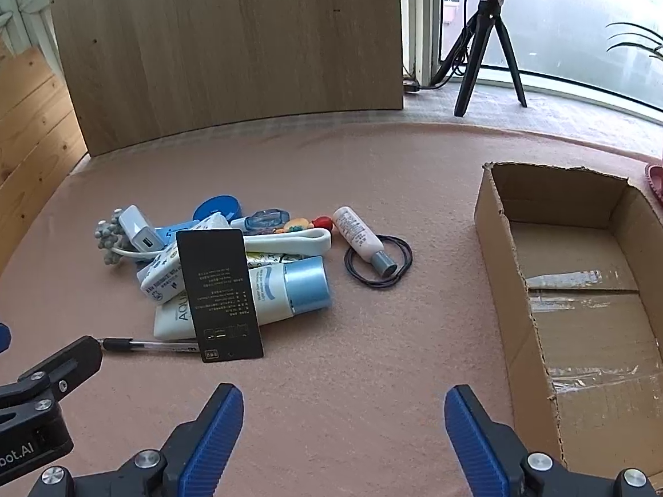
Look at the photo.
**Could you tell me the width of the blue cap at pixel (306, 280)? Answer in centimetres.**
Probably around 2.9 centimetres.

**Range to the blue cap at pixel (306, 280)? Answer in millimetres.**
Around 245 millimetres.

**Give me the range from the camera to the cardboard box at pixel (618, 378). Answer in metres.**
About 0.201 metres.

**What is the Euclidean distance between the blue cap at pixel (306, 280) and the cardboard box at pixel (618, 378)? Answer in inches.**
About 9.8 inches.

